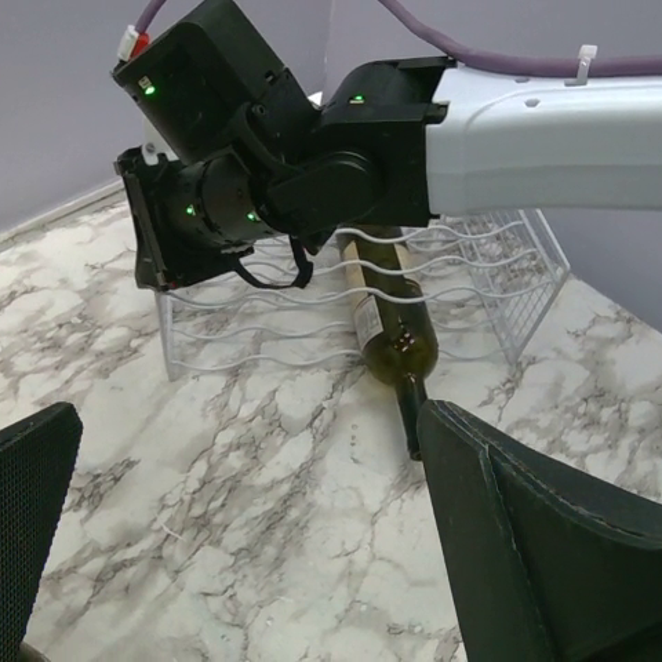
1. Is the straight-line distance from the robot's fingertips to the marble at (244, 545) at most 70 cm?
yes
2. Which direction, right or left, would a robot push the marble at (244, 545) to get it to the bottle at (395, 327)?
right
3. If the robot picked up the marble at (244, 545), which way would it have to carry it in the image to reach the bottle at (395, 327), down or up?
up
